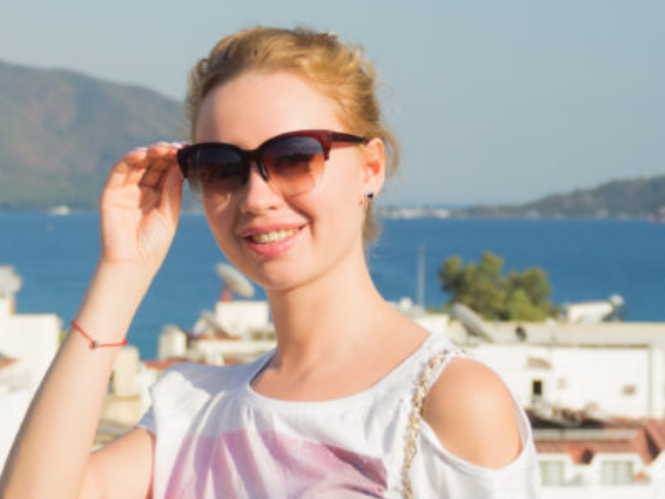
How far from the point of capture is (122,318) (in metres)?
4.34

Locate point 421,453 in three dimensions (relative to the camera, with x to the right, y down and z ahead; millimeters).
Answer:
(183, 420, 3945)

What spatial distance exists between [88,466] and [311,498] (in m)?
0.60

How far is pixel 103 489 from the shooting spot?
4370mm

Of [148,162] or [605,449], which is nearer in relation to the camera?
[148,162]

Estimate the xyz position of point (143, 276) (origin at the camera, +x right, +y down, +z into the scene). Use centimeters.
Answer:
(-44, 6, 446)

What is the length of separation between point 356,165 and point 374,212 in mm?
314

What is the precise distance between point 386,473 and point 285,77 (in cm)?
91

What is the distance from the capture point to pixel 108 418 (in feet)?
171

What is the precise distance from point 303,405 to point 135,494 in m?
0.55

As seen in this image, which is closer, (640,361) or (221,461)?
(221,461)

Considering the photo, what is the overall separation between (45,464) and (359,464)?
0.74 metres

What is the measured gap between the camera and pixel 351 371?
13.8 feet

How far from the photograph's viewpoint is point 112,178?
440cm

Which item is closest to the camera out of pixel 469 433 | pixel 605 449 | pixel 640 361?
pixel 469 433

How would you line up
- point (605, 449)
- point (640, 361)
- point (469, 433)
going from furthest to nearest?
point (640, 361)
point (605, 449)
point (469, 433)

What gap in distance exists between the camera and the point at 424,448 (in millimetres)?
3939

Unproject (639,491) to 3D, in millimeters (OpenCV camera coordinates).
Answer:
(6408, 5052, 40121)

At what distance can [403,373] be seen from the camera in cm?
407

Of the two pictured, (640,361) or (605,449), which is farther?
(640,361)

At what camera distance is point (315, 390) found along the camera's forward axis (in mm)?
4220

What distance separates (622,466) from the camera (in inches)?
1593

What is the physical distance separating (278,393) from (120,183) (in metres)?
0.62
